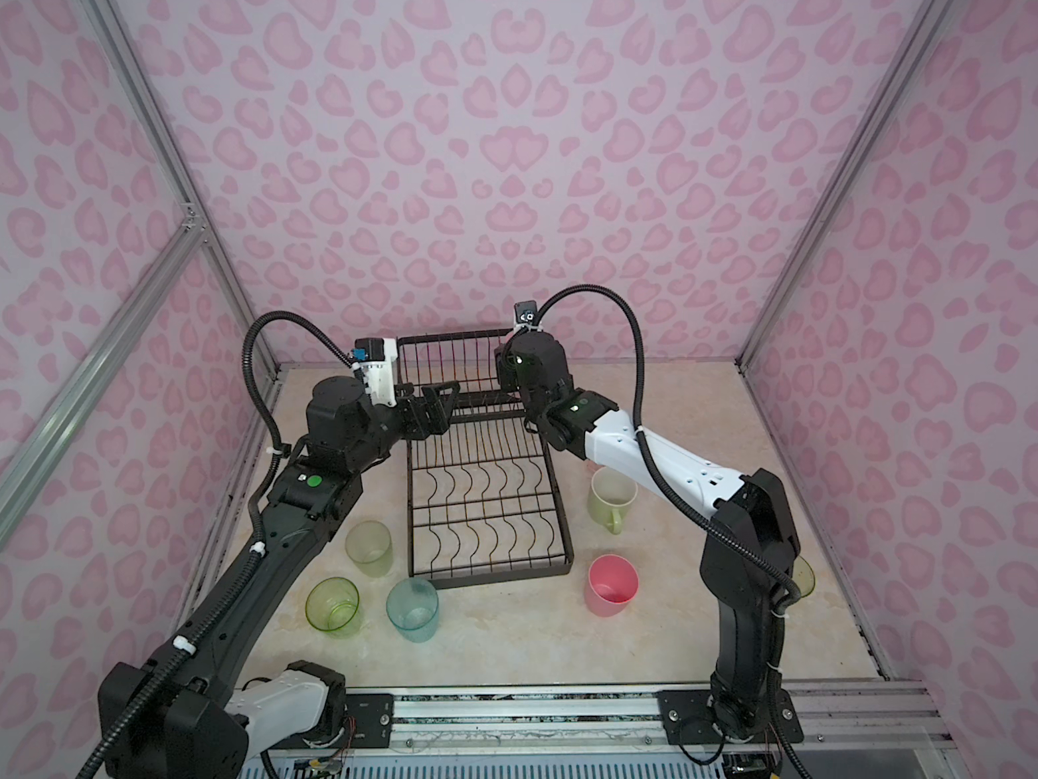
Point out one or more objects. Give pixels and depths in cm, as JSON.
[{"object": "aluminium frame diagonal bar", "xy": [188, 239], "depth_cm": 88.6}, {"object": "pink cup", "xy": [612, 582], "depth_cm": 85.9}]
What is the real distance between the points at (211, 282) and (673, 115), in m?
0.93
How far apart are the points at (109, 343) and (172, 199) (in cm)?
33.8
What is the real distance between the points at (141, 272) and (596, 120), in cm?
80.6
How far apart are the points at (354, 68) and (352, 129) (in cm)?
9.2
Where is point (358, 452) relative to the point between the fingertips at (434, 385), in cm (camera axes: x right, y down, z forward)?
-7.8, 8.7, -14.5
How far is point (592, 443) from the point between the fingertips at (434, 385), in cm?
25.6
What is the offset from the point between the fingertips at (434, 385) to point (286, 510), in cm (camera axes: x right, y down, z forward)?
-13.3, 13.9, -22.5
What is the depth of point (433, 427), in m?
0.67
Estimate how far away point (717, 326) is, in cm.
118.9
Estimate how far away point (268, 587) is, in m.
0.46
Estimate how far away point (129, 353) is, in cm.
73.6
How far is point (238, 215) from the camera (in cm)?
96.5
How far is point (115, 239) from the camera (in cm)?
76.2
